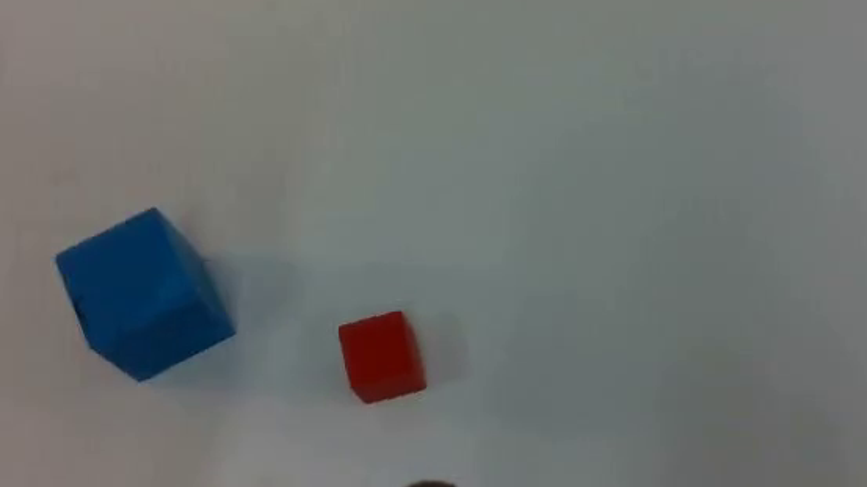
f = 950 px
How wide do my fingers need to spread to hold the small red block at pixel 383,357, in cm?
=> 3.1 centimetres
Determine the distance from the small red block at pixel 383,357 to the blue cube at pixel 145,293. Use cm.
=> 10.4 centimetres
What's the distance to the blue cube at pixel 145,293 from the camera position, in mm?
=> 406 millimetres
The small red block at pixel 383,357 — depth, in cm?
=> 40.7 centimetres
